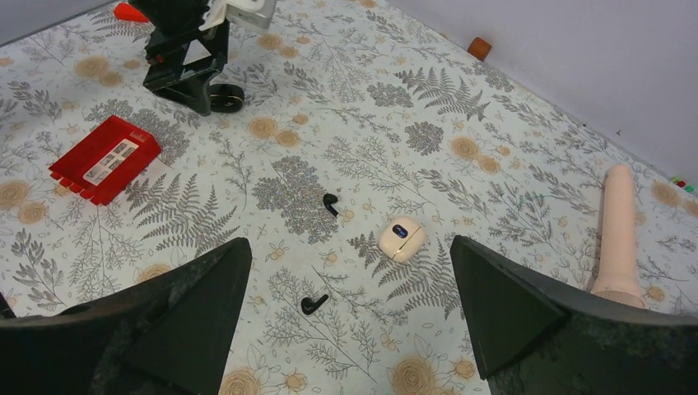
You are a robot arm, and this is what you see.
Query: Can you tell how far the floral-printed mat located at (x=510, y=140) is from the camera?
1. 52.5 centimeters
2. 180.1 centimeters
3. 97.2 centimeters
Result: 1. 52.5 centimeters
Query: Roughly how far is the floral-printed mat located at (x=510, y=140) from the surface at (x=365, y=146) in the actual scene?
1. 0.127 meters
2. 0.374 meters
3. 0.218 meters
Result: 3. 0.218 meters
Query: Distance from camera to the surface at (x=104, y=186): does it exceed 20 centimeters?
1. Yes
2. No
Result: 1. Yes
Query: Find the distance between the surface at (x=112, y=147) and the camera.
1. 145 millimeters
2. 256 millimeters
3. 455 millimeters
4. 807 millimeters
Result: 3. 455 millimeters
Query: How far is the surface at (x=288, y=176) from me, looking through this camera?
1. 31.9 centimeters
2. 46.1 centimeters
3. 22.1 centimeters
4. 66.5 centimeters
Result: 2. 46.1 centimeters
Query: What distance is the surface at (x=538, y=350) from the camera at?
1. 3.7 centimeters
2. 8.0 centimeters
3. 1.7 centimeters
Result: 2. 8.0 centimeters
